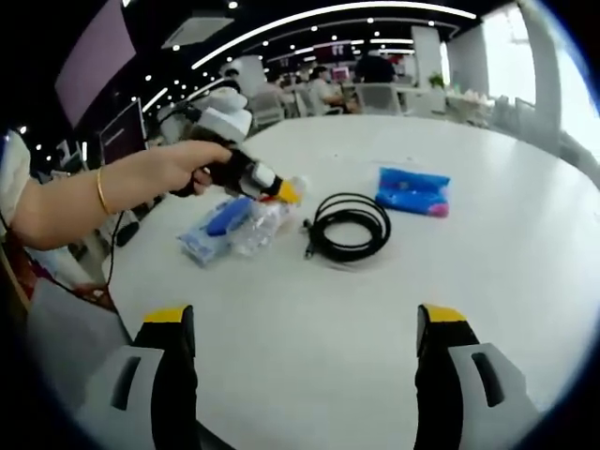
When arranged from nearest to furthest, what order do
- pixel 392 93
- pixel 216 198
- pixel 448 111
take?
pixel 216 198, pixel 392 93, pixel 448 111

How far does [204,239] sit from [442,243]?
37.9 cm

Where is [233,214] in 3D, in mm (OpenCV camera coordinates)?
(-131, -13, 359)

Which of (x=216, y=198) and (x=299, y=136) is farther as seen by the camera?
(x=299, y=136)

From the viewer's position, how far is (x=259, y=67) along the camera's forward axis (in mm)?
4328

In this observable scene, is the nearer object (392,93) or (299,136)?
(299,136)

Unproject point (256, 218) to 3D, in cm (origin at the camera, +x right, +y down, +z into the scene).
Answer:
(-6.7, -0.3, 27.6)

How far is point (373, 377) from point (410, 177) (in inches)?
11.71

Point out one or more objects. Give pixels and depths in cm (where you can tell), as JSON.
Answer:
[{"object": "bottle", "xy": [255, 228], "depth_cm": 27.5}, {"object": "blue tissue pack", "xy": [212, 230], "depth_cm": 33.6}, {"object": "cable", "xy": [352, 225]}]

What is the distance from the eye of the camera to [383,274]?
0.705 ft

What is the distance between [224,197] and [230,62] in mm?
5834

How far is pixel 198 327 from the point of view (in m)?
0.198

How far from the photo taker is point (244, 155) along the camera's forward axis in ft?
0.717

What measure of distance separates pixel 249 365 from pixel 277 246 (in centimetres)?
17.1

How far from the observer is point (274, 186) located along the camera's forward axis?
10.03 inches

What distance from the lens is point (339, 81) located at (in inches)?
97.09

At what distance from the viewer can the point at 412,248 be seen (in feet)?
0.758

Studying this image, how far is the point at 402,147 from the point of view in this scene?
48.4cm
